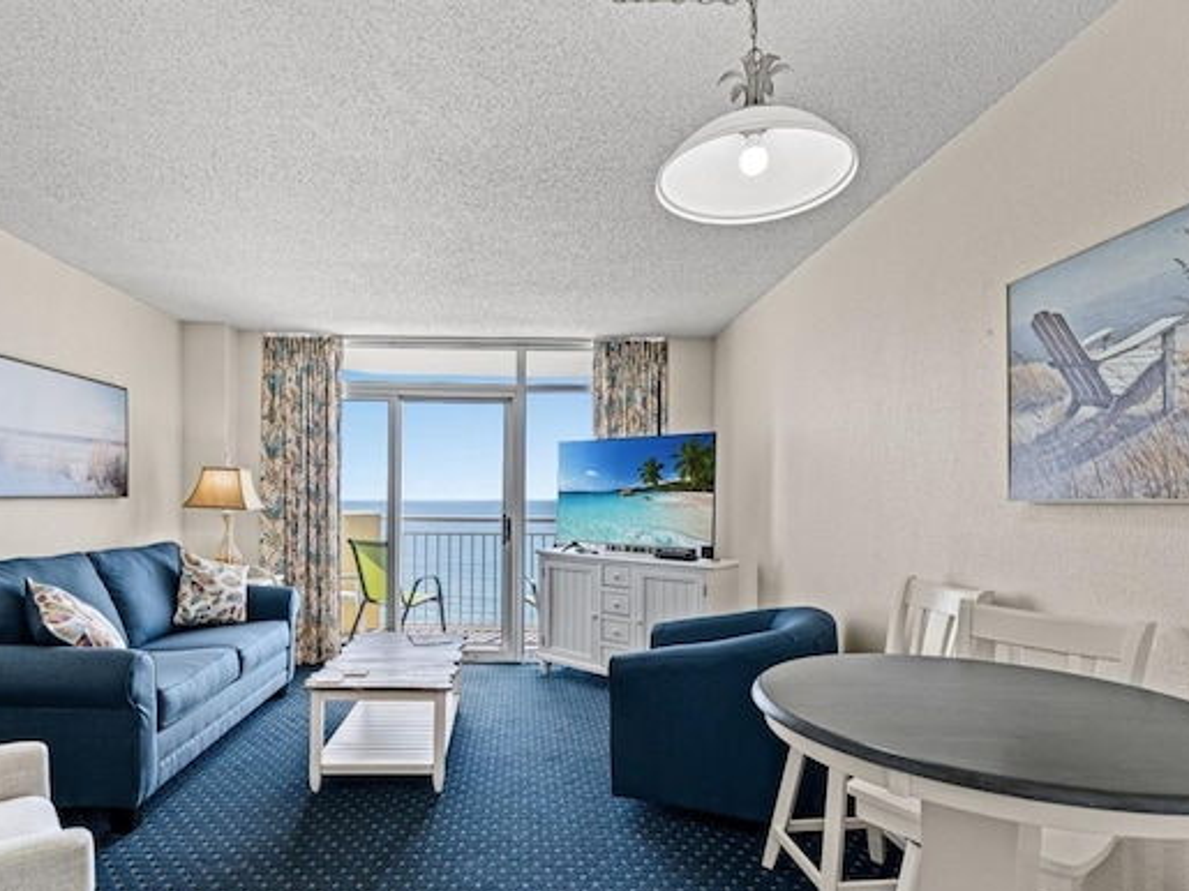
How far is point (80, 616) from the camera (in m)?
2.812
